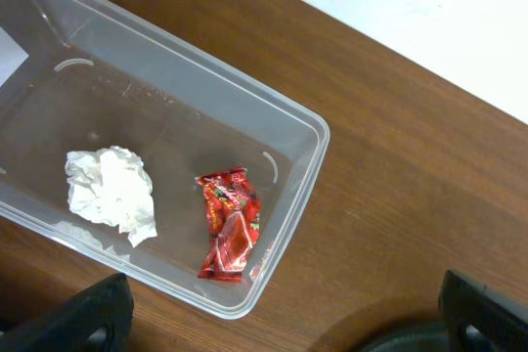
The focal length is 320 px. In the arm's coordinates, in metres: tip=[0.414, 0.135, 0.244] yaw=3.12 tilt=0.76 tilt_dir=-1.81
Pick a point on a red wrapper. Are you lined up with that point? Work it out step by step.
Red wrapper: at (234, 205)
Where the gripper would land if lowered vertically: (242, 274)
Error right in the image ≈ -0.011 m
Error up in the image ≈ 0.067 m
Image right, in the arm's axes = (cos(yaw), sin(yaw)) = (cos(3.12), sin(3.12)) = (-1.000, 0.022)
Image up, in the arm's axes = (-sin(yaw), cos(yaw)) = (-0.022, -1.000)
Move = error right × image right + error up × image up = -0.011 × (-1.000, 0.022) + 0.067 × (-0.022, -1.000) = (0.010, -0.067) m
Target = tip + move = (0.414, 0.135) + (0.010, -0.067) = (0.424, 0.068) m
Length of the move = √(0.010² + (-0.067)²) = 0.068 m
Lined up (within 0.02 m)? 0.068 ≥ 0.02, so no
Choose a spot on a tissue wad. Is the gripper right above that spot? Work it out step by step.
Tissue wad: at (110, 199)
Where the gripper would land if lowered vertically: (242, 274)
Error right in the image ≈ -0.126 m
Error up in the image ≈ 0.066 m
Image right, in the arm's axes = (cos(yaw), sin(yaw)) = (cos(3.12), sin(3.12)) = (-1.000, 0.022)
Image up, in the arm's axes = (-sin(yaw), cos(yaw)) = (-0.022, -1.000)
Move = error right × image right + error up × image up = -0.126 × (-1.000, 0.022) + 0.066 × (-0.022, -1.000) = (0.125, -0.069) m
Target = tip + move = (0.414, 0.135) + (0.125, -0.069) = (0.539, 0.066) m
Length of the move = √(0.125² + (-0.069)²) = 0.143 m
Lined up (within 0.02 m)? 0.143 ≥ 0.02, so no
